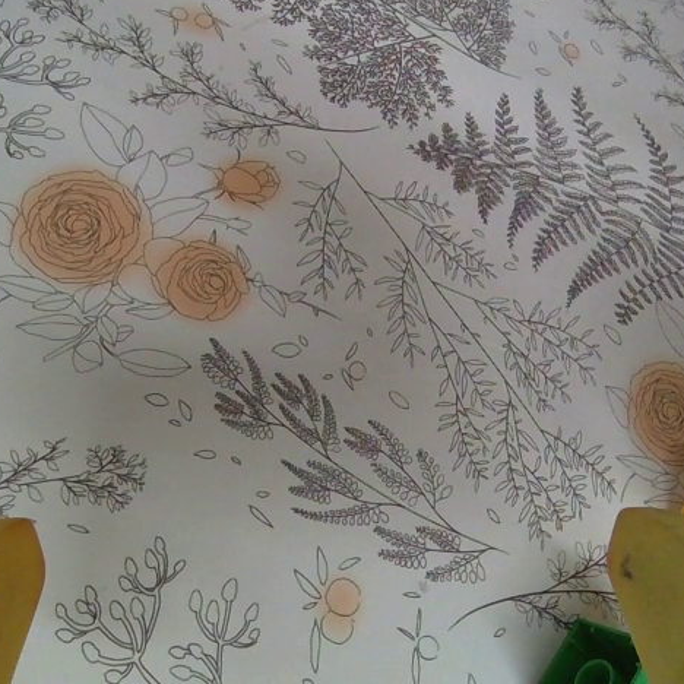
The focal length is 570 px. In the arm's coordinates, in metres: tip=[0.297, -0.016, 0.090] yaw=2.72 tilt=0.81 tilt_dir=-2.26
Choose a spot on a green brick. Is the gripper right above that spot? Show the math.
Green brick: pixel (594, 658)
Where the gripper would land: (254, 535)
Gap right in the picture ≈ 0.101 m
Gap up in the picture ≈ -0.036 m
Picture right, in the arm's axes = (cos(yaw), sin(yaw)) = (cos(2.72), sin(2.72)) = (-0.912, 0.409)
Picture up, in the arm's axes = (-sin(yaw), cos(yaw)) = (-0.409, -0.912)
Move = gap right * picture right + gap up * picture up = 0.101 * (-0.912, 0.409) + (-0.036) * (-0.409, -0.912) = (-0.077, 0.074) m
Target = tip + move = (0.297, -0.016) + (-0.077, 0.074) = (0.220, 0.058) m
Length of the move = sqrt((-0.077)^2 + 0.074^2) = 0.107 m
Lined up (within 0.02 m)? 0.107 >= 0.02, so no
